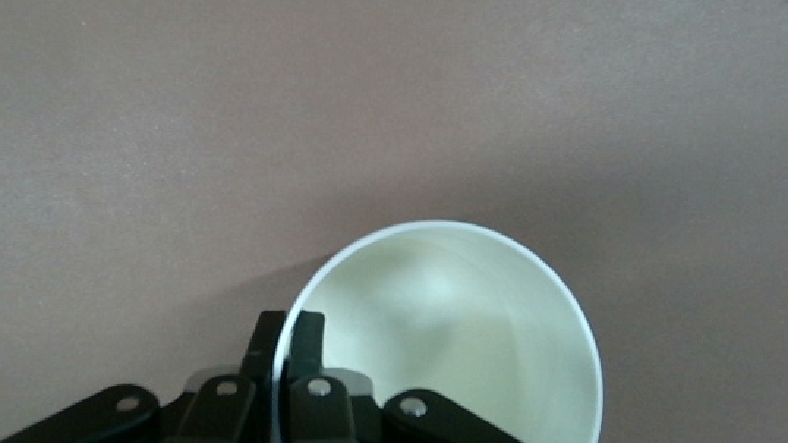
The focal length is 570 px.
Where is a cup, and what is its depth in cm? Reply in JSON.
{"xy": [447, 307], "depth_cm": 20.4}
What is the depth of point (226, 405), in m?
0.113
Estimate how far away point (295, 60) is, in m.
0.223
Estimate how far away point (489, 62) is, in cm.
22.4
